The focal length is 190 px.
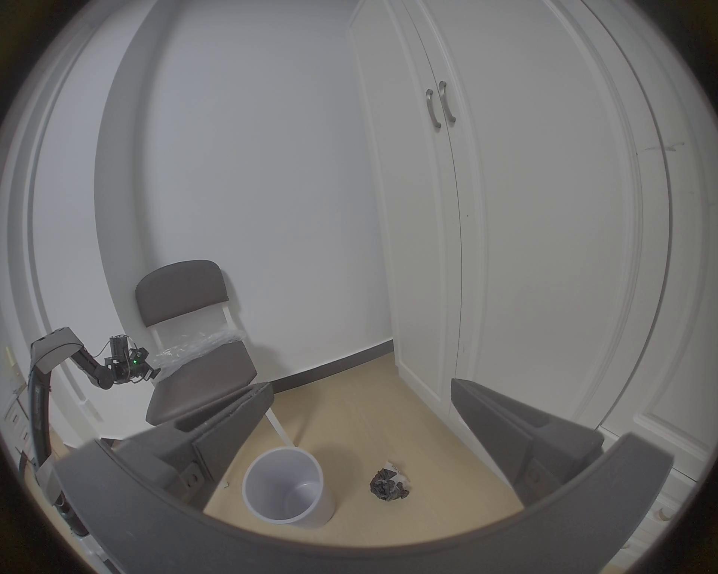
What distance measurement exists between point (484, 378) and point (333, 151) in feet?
3.51

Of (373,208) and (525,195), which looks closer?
(525,195)

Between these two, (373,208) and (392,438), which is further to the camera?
(373,208)

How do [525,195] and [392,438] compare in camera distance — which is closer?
[525,195]

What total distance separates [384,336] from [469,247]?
864 millimetres

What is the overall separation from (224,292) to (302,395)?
662 mm

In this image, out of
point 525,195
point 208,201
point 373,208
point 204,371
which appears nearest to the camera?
point 525,195

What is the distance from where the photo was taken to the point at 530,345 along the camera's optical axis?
299mm

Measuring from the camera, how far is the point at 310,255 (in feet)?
2.91

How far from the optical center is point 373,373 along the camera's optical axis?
1.05 m

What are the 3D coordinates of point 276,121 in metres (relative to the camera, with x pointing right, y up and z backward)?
(-0.377, 0.761, -0.670)

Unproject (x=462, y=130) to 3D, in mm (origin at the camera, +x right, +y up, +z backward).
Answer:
(216, 331, -304)

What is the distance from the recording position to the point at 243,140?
64.3 cm

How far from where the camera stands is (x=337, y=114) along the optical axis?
2.475 ft

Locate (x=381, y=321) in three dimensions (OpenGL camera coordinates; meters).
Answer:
(0.137, -0.194, -1.126)

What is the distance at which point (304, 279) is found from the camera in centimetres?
90.2

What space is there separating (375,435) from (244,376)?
1.853 ft

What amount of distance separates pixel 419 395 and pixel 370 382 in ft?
0.91

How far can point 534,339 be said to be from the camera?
29.0 cm

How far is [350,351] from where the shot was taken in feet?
3.58

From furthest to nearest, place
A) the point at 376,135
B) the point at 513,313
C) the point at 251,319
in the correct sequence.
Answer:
the point at 251,319
the point at 376,135
the point at 513,313

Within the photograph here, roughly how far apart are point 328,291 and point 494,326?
2.438ft

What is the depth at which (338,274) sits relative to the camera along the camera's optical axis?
95.9 cm
